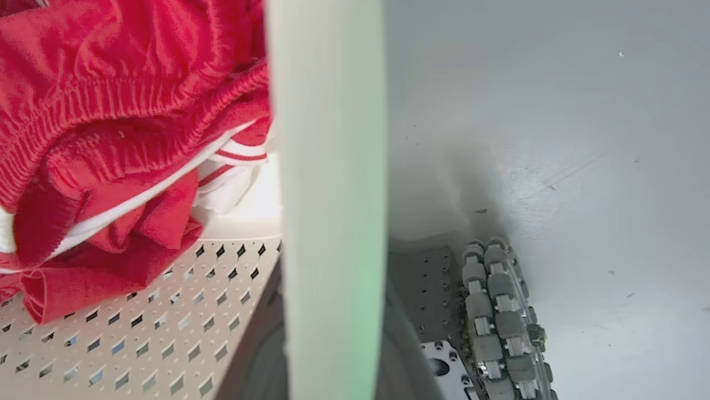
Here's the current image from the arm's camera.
> Quick one: depth of pixel (73, 138)? Give it in cm.
14.7 centimeters
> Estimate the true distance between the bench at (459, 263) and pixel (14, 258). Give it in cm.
Not in view
> Is pixel (592, 33) nearer than 20 centimeters to the camera or not?
No
> At which pixel can you see a grey floor, and how far away, in cm?
(632, 128), 40.1 centimeters
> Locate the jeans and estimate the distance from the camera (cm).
Not in frame
